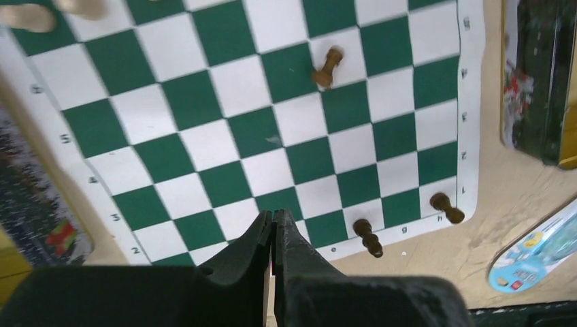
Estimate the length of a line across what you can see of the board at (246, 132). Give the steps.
Real span ≈ 34.9 cm
Edge pixels: (41, 132), (478, 132)
Span in the image = 478 − 41 = 437 px
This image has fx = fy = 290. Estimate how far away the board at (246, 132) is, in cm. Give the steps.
Distance from the camera = focal length × real span / span in the image = 290 × 34.9 / 437 = 23.2 cm
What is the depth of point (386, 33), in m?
0.211
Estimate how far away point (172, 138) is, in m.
0.224
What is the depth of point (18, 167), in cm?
19.8
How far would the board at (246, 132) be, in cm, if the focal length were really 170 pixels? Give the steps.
Distance from the camera = focal length × real span / span in the image = 170 × 34.9 / 437 = 13.6 cm
